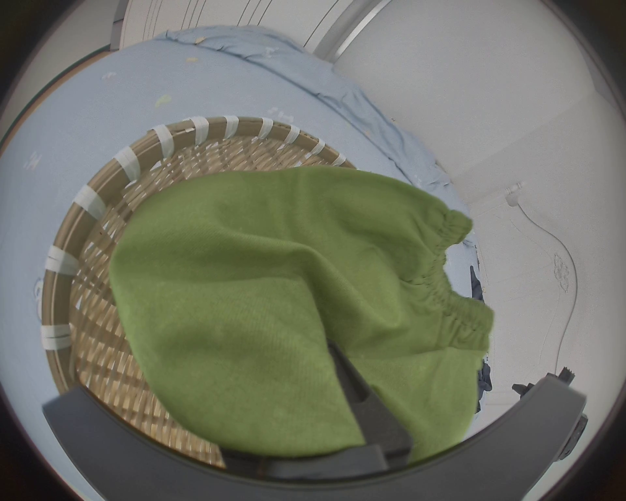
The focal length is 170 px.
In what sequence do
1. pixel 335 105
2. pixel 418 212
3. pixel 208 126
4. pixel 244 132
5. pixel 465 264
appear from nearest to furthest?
1. pixel 208 126
2. pixel 244 132
3. pixel 418 212
4. pixel 335 105
5. pixel 465 264

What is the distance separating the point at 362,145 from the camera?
38.4 centimetres

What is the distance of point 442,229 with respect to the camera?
12.8 cm

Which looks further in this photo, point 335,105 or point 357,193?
point 335,105

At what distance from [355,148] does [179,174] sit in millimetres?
376

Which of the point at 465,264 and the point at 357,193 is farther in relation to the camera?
the point at 465,264

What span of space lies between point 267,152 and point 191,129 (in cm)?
6.8

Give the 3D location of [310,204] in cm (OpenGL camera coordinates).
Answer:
(-0.1, 3.6, -12.9)

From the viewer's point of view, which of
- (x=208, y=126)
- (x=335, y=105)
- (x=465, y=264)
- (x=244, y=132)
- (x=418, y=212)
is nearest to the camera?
(x=208, y=126)

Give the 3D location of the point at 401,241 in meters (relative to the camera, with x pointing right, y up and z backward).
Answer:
(0.078, 0.008, -0.137)

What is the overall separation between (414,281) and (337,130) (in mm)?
368

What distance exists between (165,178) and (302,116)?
31.8 centimetres

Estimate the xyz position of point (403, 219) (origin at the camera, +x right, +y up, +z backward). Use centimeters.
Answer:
(7.5, 2.6, -12.9)

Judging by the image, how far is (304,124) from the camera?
11.13 inches

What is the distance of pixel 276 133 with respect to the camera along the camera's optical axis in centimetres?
12.4

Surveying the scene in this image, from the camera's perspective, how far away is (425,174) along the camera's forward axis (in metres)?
0.505

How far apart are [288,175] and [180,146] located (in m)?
0.082

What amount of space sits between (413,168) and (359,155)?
0.906 ft

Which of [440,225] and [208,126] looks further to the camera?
[440,225]

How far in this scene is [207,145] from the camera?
0.317 ft

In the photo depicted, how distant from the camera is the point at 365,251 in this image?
13.9 centimetres

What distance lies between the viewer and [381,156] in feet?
1.400

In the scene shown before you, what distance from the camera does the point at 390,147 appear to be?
0.450 metres
